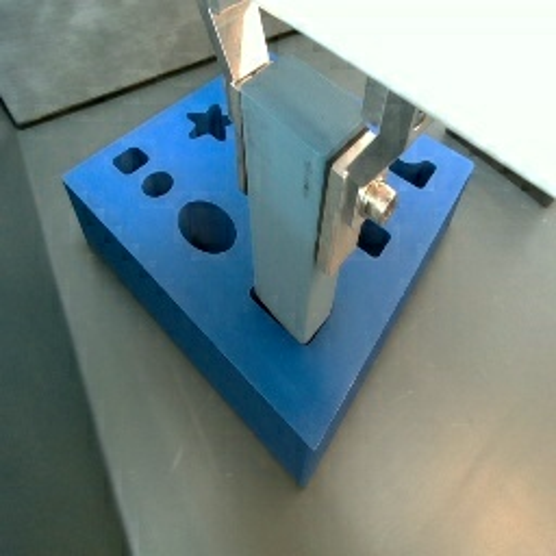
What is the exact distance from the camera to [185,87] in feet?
1.38

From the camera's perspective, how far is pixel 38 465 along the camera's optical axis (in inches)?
5.92

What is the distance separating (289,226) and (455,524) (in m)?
0.16

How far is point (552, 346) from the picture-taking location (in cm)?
24.6

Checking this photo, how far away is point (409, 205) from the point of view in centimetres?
24.2

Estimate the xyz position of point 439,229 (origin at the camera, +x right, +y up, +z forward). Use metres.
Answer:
(0.117, 0.027, 0.235)

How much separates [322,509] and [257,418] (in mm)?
53

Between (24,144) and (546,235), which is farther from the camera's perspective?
(24,144)

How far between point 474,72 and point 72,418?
0.21m

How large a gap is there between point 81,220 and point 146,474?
0.15 m

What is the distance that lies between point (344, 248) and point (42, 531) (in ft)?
0.48

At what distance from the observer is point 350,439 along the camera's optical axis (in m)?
0.21

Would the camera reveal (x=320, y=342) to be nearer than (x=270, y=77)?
No

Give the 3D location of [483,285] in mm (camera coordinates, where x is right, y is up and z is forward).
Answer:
(172, -3, 274)

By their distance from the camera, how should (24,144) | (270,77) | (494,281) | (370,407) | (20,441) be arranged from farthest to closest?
1. (24,144)
2. (494,281)
3. (370,407)
4. (20,441)
5. (270,77)

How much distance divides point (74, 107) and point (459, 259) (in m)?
0.42

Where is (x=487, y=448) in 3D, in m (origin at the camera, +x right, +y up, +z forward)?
(0.133, -0.078, 0.208)

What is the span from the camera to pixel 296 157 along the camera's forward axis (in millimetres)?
113

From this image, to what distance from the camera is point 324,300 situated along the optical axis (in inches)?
6.69

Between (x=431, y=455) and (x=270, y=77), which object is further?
(x=431, y=455)

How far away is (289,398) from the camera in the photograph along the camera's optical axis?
0.17 metres

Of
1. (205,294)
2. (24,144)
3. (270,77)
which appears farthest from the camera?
(24,144)

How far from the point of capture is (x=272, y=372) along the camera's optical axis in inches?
6.79
